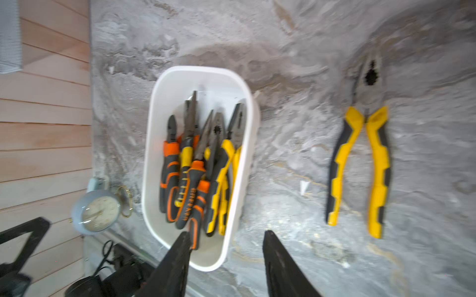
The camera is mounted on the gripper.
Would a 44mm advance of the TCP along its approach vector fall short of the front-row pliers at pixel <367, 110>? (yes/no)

Yes.

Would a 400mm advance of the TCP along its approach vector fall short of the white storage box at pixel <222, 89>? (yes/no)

No.

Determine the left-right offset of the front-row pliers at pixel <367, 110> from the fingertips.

13.9cm to the right.

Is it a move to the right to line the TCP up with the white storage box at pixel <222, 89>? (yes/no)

No.

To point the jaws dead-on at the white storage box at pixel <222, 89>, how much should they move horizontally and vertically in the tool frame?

1.4cm to the left; 4.6cm up.

